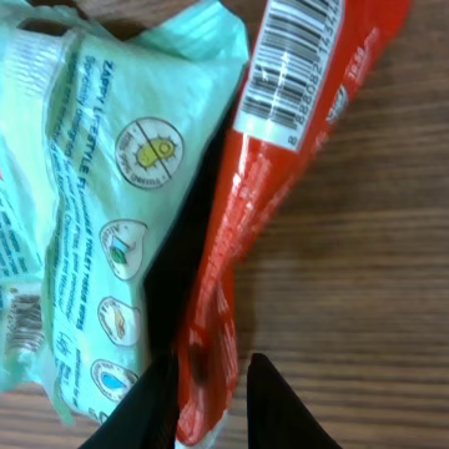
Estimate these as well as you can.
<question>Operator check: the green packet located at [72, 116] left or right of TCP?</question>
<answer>left</answer>
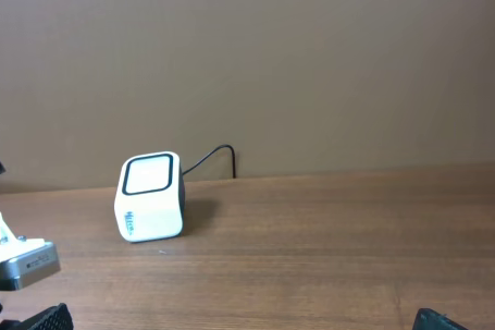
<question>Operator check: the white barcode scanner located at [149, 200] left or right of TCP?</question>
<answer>left</answer>
